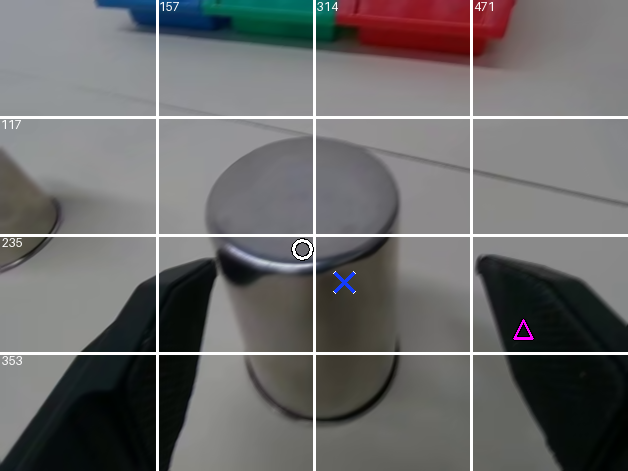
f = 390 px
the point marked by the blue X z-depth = 8.8 centimeters
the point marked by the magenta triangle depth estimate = 8.1 centimeters
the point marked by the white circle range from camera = 8.5 centimeters
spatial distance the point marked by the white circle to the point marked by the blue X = 1.2 centimeters
